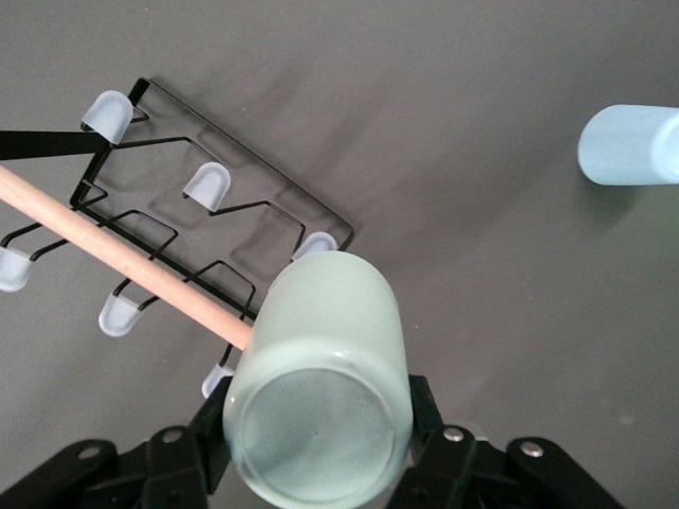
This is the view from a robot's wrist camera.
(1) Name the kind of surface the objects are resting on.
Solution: A plain grey surface
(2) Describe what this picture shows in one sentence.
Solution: A black gripper holds a pale green cup above a grey surface, near a black wire rack with white-tipped prongs, a light wooden rod and another pale cup lying on its side.
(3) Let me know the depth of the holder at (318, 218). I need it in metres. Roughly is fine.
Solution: 0.39m.
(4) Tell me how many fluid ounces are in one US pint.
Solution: One US pint is 16 US fluid ounces.
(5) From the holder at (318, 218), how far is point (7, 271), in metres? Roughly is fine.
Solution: 0.24m.
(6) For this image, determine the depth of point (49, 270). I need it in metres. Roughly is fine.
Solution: 0.38m.
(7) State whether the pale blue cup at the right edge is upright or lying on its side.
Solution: Lying on its side
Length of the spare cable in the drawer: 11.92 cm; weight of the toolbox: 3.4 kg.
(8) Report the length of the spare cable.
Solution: 11.92 cm
